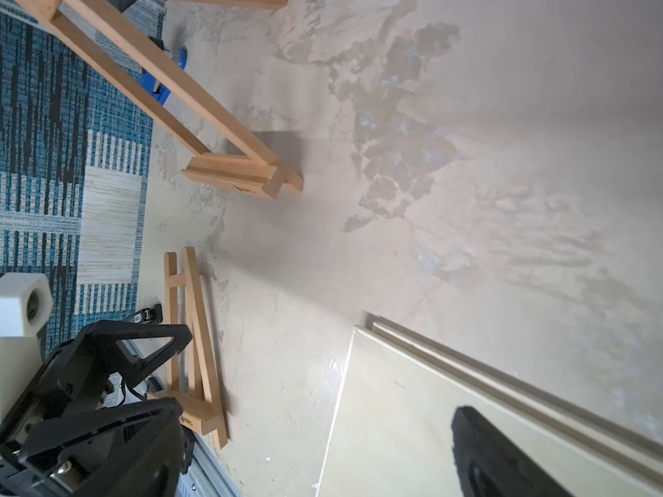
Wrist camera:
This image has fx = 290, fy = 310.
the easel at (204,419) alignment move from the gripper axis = 15 cm left / 26 cm down.
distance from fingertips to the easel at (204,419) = 36 cm.
